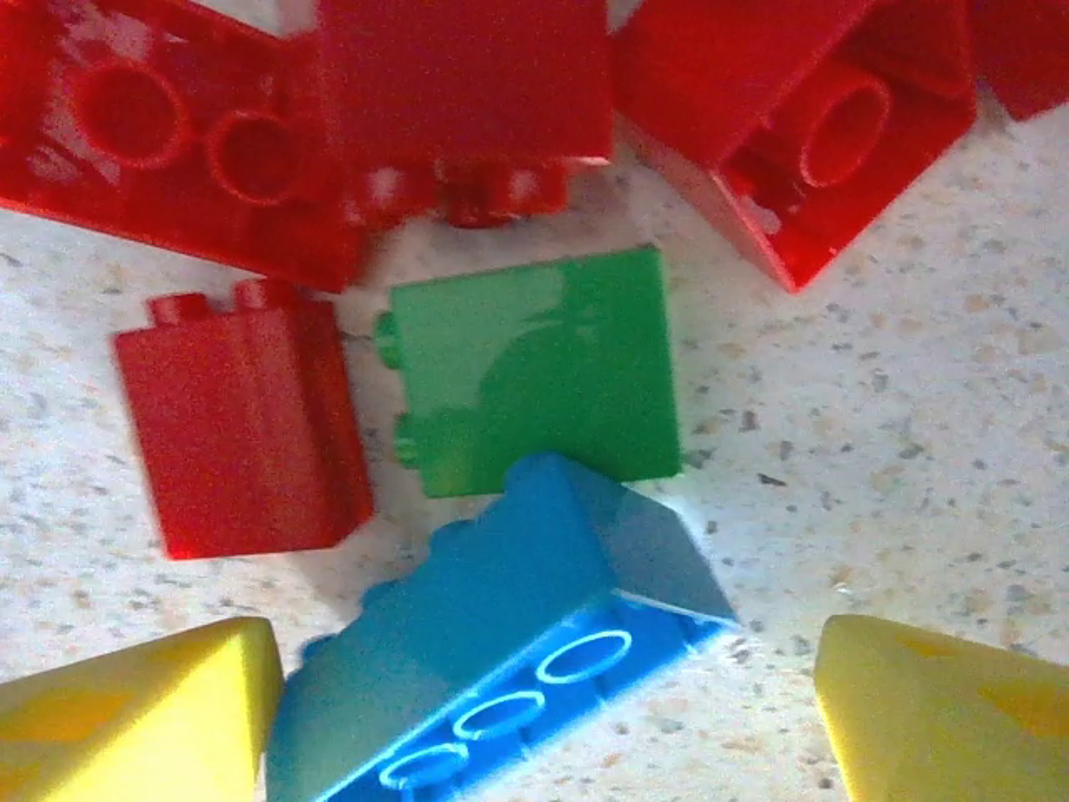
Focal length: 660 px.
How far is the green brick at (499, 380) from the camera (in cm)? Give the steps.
Actual span ≈ 3.8 cm
Endpoints: (404, 393), (673, 359)
Apparent span = √((673 - 404)² + (393 - 359)²) = 271 px
Depth = focal length · actual span / apparent span = 660 · 3.8 / 271 = 9.3 cm
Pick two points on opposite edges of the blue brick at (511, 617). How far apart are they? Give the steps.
Actual span ≈ 6.6 cm
Endpoints: (266, 766), (676, 518)
Apparent span = √((676 - 266)² + (766 - 518)²) = 479 px
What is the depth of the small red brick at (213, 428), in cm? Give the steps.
Actual span ≈ 3.4 cm
Endpoints: (138, 444), (351, 400)
Apparent span = √((351 - 138)² + (444 - 400)²) = 217 px
Depth = focal length · actual span / apparent span = 660 · 3.4 / 217 = 10.3 cm
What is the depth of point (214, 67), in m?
0.085
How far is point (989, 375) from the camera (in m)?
0.095
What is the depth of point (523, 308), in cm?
8.9
